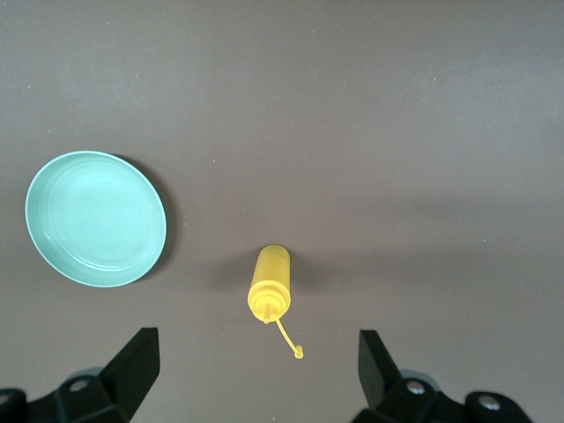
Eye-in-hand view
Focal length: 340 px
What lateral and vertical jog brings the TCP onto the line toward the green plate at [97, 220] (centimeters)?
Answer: left by 25.9, up by 1.0
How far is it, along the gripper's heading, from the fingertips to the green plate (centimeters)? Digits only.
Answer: 33.9
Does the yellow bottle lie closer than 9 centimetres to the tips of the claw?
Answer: no
